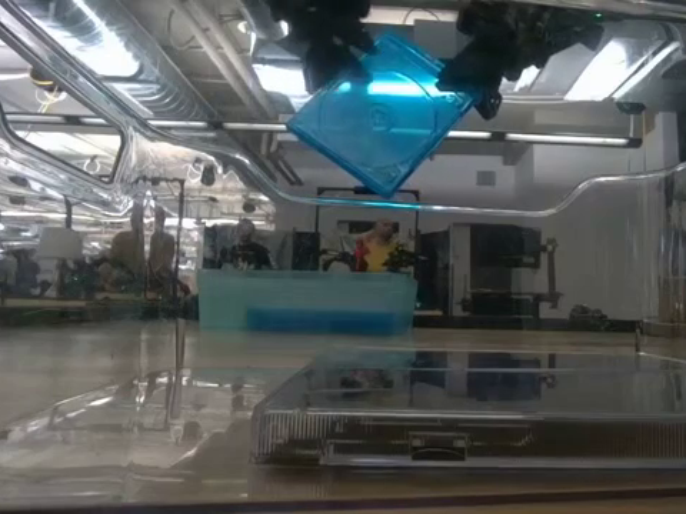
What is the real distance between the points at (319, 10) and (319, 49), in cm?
7.7
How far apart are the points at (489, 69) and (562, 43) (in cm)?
11.2
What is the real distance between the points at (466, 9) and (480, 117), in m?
0.130
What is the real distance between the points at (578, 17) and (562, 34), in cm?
2.9
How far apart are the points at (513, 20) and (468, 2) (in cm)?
8.3
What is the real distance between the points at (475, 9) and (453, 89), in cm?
10.4
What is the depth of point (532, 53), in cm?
53.7
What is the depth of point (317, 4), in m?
0.486
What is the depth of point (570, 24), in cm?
54.6
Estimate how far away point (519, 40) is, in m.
0.504
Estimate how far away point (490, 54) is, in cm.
51.8
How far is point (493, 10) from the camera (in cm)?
53.7
